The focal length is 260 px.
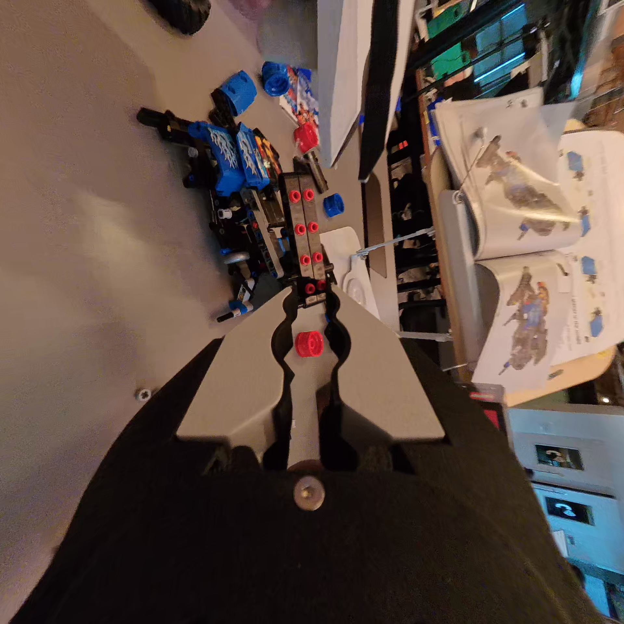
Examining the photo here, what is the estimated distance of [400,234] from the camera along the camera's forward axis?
241.1 centimetres

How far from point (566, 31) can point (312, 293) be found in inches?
287.55

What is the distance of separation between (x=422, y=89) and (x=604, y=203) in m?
2.119

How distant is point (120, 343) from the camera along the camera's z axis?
16.8cm

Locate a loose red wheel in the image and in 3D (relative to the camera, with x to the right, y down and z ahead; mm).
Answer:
[309, 344], at (-3, 36, 296)

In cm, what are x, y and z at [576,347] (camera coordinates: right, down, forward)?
(34.5, 4.7, 34.2)

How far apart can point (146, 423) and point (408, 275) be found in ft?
9.889

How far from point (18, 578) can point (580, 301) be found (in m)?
0.547

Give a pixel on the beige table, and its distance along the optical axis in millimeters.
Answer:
(84, 202), 162 millimeters

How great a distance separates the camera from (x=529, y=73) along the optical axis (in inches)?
64.04

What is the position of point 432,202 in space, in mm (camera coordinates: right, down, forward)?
(141, -128, 307)

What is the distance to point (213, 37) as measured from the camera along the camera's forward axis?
26.6 centimetres

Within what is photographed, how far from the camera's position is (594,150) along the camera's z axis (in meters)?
0.337

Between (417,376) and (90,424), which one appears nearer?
(417,376)

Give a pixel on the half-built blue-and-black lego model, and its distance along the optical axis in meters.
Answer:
(236, 189), 0.205 meters

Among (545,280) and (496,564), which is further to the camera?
(545,280)

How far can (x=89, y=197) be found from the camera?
0.540 feet

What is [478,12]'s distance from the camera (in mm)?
743

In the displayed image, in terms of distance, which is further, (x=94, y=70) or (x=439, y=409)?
(x=94, y=70)

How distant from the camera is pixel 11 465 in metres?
0.126
